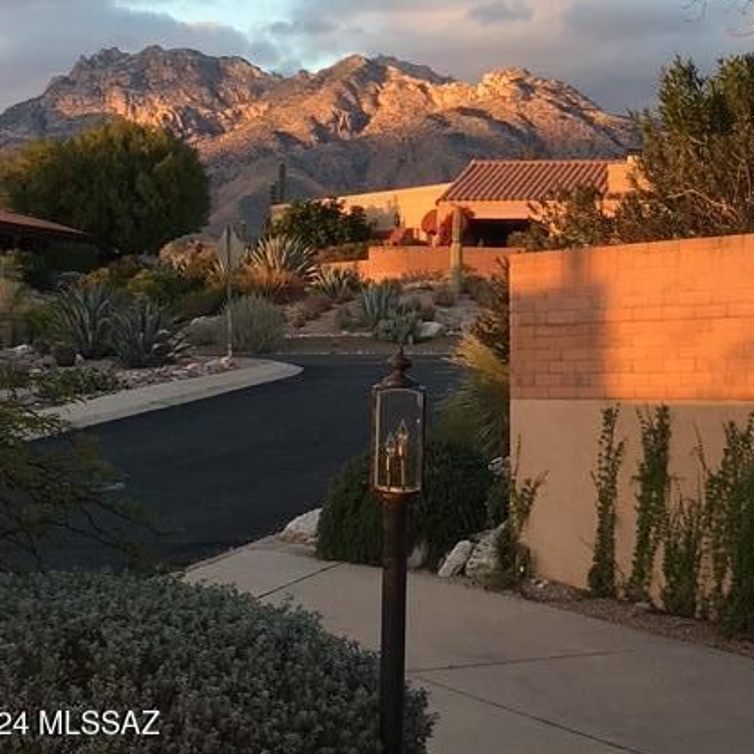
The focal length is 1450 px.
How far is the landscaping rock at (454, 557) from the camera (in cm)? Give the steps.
Edges: (468, 539), (445, 578)
Real size ≈ 31.7 cm
Size in pixels = √((468 - 445)² + (578 - 539)²) = 45 px
Distance from the camera = focal length · real size / size in pixels = 1450 · 31.7 / 45 = 1021.4 cm
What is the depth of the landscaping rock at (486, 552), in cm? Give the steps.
Edges: (502, 524), (478, 580)
Real size ≈ 42.2 cm
Size in pixels = √((502 - 478)² + (580 - 524)²) = 61 px
Distance from the camera = focal length · real size / size in pixels = 1450 · 42.2 / 61 = 1003.1 cm
